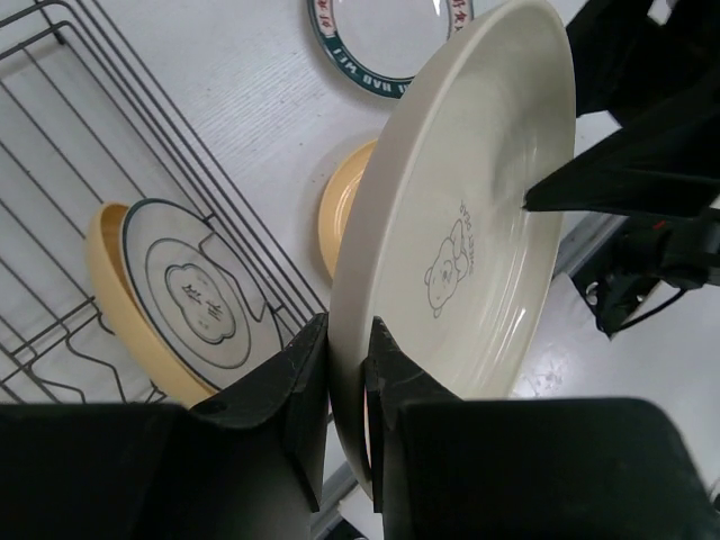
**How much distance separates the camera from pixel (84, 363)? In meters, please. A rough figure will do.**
0.40m

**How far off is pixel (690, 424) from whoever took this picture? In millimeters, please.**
678mm

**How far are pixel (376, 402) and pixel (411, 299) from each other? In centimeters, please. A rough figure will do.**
9cm

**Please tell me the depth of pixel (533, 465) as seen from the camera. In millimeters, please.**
31mm

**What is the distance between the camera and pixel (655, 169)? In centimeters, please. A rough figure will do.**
19cm

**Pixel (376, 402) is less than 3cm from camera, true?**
no

